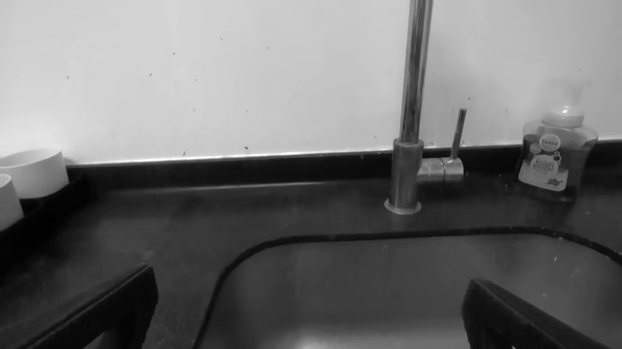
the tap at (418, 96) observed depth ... 363 mm.
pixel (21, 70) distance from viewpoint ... 447 mm.
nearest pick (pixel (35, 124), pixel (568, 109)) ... Pixel (568, 109).
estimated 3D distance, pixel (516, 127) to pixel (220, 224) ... 464 mm.
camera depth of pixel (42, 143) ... 494 mm.
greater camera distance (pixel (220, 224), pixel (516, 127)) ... Pixel (516, 127).
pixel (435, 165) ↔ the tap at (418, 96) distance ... 92 mm.
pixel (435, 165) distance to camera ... 400 mm.
